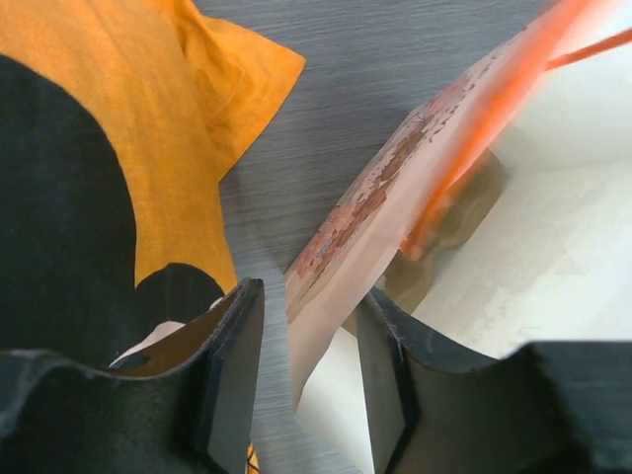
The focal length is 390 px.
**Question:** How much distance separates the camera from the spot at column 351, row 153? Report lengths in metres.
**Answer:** 0.386 m

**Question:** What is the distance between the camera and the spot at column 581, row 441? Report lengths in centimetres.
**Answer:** 3.0 cm

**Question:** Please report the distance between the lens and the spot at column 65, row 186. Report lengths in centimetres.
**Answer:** 16.5 cm

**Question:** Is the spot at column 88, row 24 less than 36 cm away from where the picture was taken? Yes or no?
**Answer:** yes

